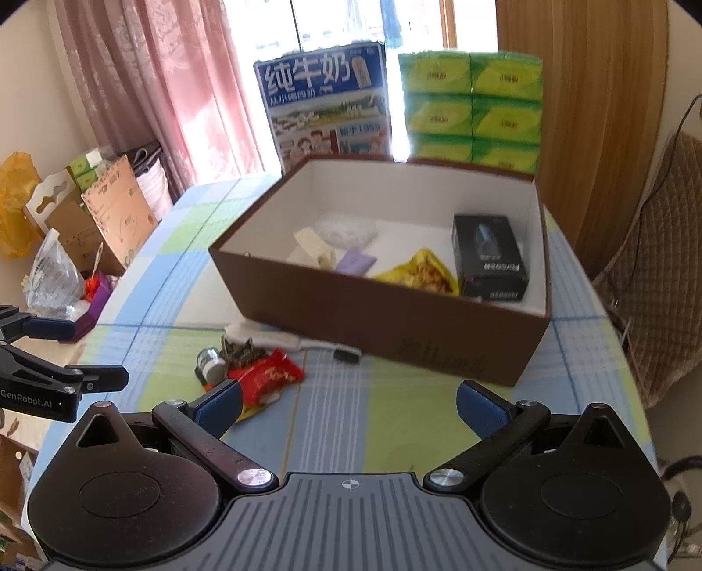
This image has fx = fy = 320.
Work out how far the black carton at pixel x=488, y=257 is from the camera's viewpoint.
(A) 56 centimetres
(B) 37 centimetres
(C) 16 centimetres
(D) 24 centimetres
=> B
Distance of the yellow snack bag at pixel x=424, y=275 from the lens?
(A) 40 centimetres
(B) 71 centimetres
=> A
please estimate depth for point x=454, y=62
(A) 44 centimetres
(B) 79 centimetres
=> A
